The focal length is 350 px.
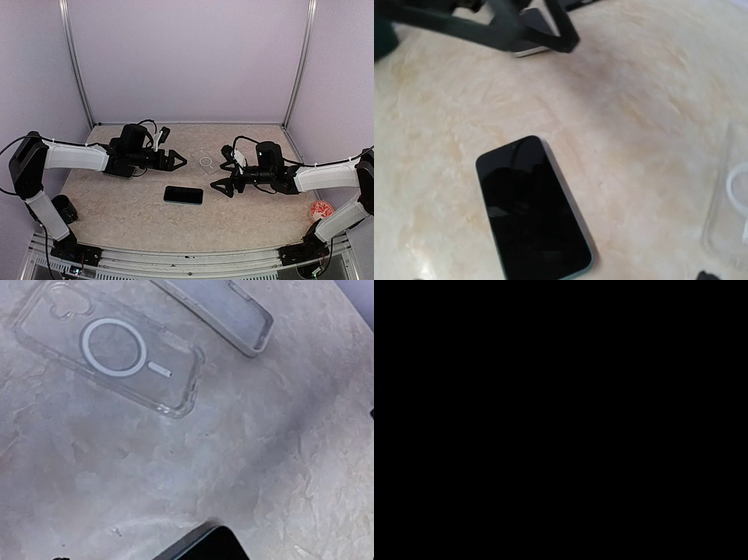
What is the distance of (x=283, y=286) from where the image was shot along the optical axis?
0.448 meters

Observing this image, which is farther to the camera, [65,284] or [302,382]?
[302,382]

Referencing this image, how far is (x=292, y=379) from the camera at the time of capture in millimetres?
370

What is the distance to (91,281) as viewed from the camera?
0.289 metres

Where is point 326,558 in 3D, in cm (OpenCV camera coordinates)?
(12.8, 13.2, 29.4)

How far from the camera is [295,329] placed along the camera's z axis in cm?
41.6

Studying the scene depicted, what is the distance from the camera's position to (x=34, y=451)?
0.702 ft

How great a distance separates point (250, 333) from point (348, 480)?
193 mm

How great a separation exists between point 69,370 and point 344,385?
339 millimetres

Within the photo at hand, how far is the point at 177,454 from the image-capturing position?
26.5 centimetres

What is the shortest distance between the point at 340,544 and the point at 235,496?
13.2cm

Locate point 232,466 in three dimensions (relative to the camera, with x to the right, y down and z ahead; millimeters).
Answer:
(37, 39, 285)

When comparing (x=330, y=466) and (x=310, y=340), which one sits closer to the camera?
(x=330, y=466)

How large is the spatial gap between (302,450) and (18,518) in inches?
10.29

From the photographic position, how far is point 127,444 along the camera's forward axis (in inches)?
9.81

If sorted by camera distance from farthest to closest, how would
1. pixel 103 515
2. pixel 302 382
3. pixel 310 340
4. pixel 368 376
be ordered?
pixel 368 376, pixel 310 340, pixel 302 382, pixel 103 515

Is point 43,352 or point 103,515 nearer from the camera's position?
point 103,515

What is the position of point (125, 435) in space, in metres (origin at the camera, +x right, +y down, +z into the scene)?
(-0.044, 0.011, 0.251)

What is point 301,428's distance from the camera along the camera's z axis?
13.64 inches

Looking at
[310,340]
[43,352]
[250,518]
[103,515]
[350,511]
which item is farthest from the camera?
[310,340]

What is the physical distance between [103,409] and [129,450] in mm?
35

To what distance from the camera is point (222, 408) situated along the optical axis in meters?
0.306

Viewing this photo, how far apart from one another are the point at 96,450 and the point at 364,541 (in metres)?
0.288
